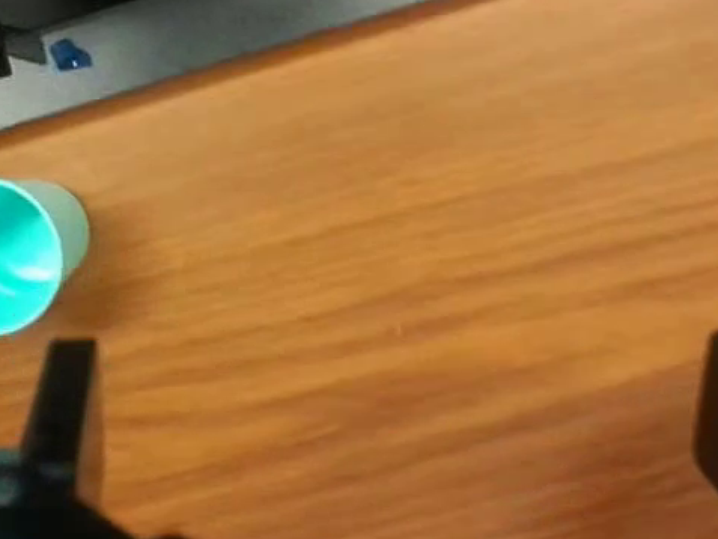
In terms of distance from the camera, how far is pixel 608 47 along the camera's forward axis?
39.2 cm

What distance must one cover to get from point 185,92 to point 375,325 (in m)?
0.109

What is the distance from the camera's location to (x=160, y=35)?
1108 millimetres

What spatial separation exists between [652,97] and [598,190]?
0.119ft

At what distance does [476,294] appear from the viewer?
1.321 ft

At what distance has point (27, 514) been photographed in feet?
0.353

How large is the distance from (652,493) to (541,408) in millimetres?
49

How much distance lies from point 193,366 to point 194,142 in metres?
0.083

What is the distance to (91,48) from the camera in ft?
3.643

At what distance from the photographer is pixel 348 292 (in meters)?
0.403

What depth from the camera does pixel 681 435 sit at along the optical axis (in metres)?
0.408

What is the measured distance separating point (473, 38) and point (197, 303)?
5.35 inches

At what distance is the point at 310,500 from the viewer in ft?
1.350

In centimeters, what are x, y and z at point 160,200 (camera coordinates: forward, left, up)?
(39.9, 7.3, 2.5)

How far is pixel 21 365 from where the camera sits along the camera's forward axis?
0.407 metres

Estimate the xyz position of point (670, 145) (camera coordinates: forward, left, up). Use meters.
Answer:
(0.397, -0.105, 0.043)

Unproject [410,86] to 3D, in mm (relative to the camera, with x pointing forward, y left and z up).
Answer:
(394, -17, 64)

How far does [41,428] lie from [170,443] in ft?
0.949
